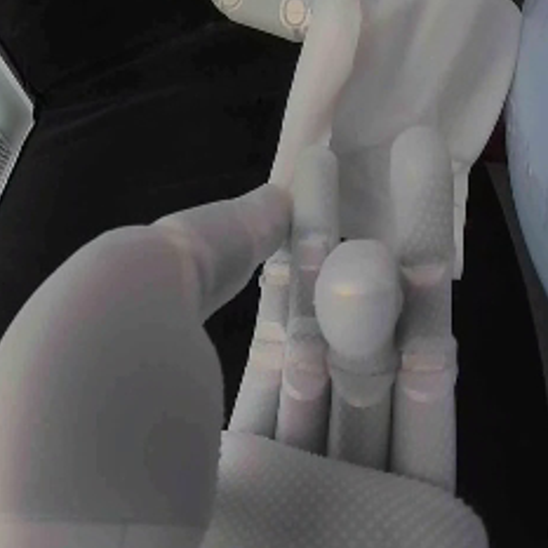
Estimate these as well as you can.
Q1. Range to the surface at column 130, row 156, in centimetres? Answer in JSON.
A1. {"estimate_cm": 98.3}

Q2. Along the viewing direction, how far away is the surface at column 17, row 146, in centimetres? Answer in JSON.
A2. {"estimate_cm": 111.1}

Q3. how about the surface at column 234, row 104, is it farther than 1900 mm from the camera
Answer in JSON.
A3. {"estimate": false}

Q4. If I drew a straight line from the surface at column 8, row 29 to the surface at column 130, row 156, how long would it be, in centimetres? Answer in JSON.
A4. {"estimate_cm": 80.1}

